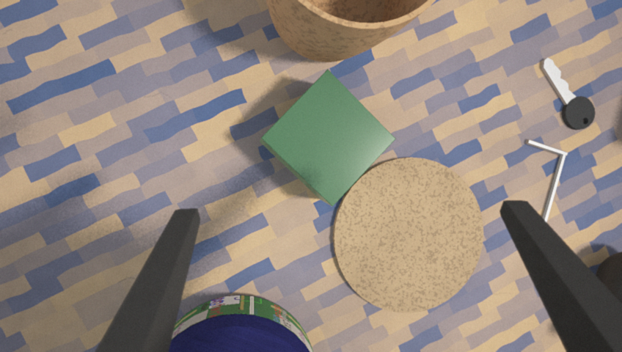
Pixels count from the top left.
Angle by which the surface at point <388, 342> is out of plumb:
90°
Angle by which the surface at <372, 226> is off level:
0°
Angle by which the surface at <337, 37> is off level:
88°
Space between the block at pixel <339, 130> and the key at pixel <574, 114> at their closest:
0.112 metres
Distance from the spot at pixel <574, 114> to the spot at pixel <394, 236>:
0.133 metres
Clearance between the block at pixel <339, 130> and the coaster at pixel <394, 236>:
0.008 metres
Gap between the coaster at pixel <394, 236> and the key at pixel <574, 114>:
0.074 metres
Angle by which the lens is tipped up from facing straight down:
9°
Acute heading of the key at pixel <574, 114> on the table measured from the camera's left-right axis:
62°
